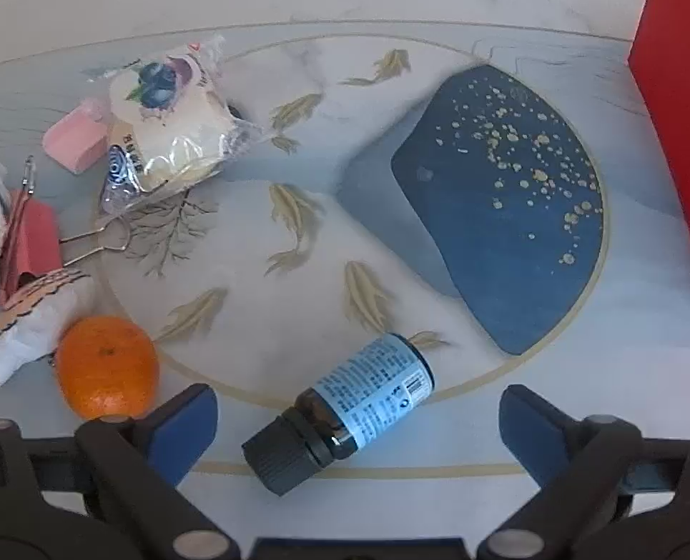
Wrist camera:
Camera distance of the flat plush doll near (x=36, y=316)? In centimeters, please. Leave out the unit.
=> 15.1
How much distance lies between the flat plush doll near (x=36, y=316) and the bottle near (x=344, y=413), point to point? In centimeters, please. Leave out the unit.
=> 10.2
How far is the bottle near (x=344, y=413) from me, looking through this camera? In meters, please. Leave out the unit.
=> 0.150
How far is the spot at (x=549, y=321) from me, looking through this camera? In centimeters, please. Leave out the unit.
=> 19.2
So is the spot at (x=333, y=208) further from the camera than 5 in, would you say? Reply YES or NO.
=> YES.
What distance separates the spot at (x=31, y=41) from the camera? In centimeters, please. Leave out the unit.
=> 35.7
